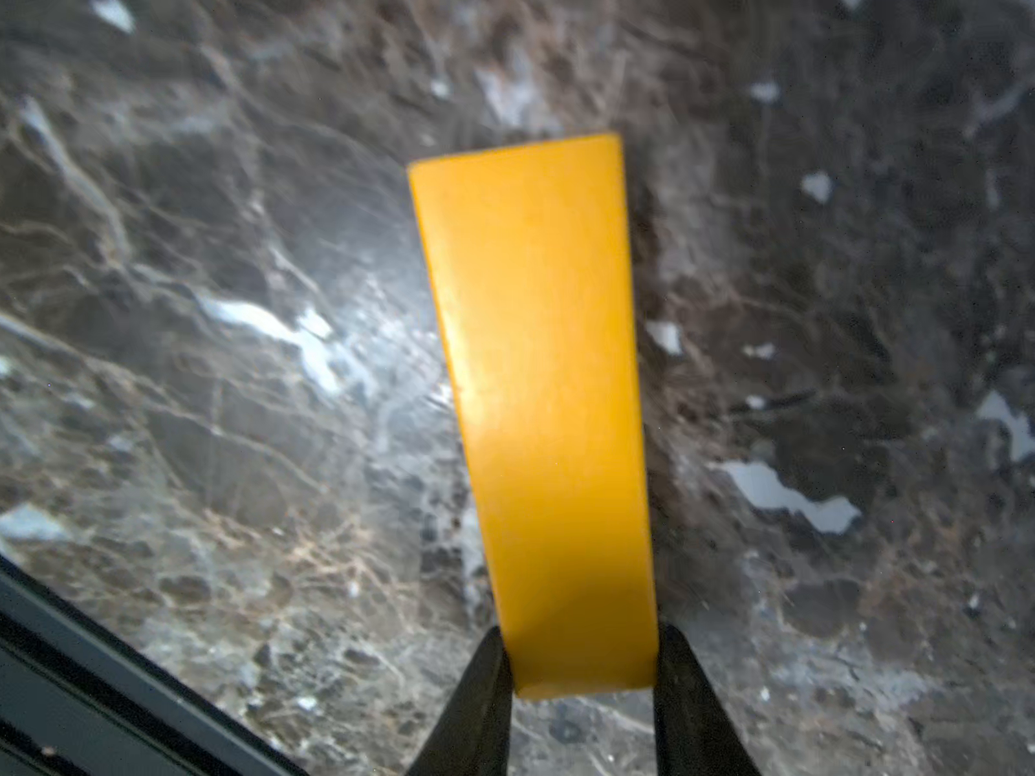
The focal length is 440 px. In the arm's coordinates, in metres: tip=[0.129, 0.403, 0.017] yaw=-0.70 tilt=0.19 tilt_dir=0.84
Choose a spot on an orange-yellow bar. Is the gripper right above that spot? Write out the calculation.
Orange-yellow bar: pixel (543, 405)
Spot straight below the gripper: (581, 644)
Offset right in the picture ≈ -0.007 m
Offset up in the picture ≈ 0.055 m
Picture right, in the arm's axes = (cos(yaw), sin(yaw)) = (cos(-0.70), sin(-0.70)) = (0.765, -0.644)
Picture up, in the arm's axes = (-sin(yaw), cos(yaw)) = (0.644, 0.765)
Move = offset right × picture right + offset up × picture up = -0.007 × (0.765, -0.644) + 0.055 × (0.644, 0.765) = (0.030, 0.047) m
Target = tip + move = (0.129, 0.403) + (0.030, 0.047) = (0.159, 0.450) m
Length of the move = √(0.030² + 0.047²) = 0.056 m
Lined up (within 0.02 m)? 0.056 ≥ 0.02, so no
